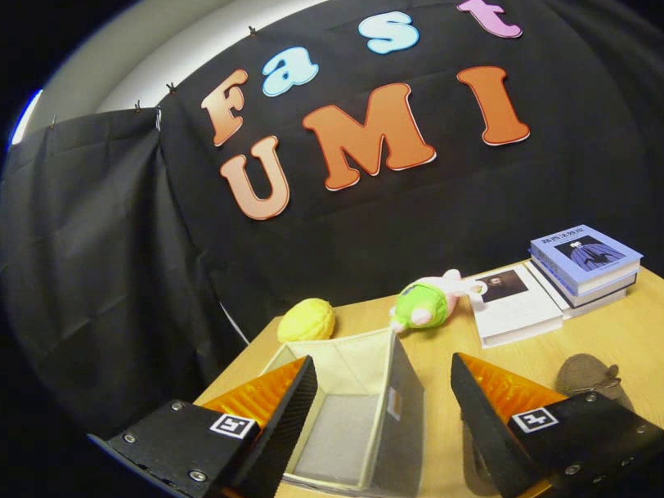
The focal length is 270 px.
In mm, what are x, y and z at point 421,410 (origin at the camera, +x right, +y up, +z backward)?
(116, -272, -306)

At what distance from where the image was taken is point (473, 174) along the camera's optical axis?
2.225 feet

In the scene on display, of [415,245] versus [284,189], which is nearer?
[415,245]

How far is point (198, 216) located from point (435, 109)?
104.3 centimetres

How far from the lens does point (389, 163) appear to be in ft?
2.468

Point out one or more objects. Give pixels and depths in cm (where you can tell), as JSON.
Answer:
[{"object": "brown shoe", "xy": [587, 374], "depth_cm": 16.9}, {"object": "yellow plush ball", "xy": [306, 320], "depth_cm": 66.3}, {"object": "open grey fabric storage box", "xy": [374, 401]}]

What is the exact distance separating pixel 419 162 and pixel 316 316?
1.894 feet

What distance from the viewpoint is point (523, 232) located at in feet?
2.204

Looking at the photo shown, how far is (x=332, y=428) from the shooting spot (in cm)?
35.1

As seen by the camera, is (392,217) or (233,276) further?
(233,276)

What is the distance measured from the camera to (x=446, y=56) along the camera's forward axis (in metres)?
0.569

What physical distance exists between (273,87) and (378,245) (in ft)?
2.499

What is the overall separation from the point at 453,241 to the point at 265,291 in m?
0.768

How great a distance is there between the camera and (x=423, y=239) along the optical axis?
79.5cm

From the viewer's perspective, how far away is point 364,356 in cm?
35.8

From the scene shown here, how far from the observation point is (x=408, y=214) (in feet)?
2.583

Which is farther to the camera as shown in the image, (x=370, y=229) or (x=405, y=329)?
(x=370, y=229)

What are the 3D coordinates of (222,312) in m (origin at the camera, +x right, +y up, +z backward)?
(-0.538, -0.345, -1.192)
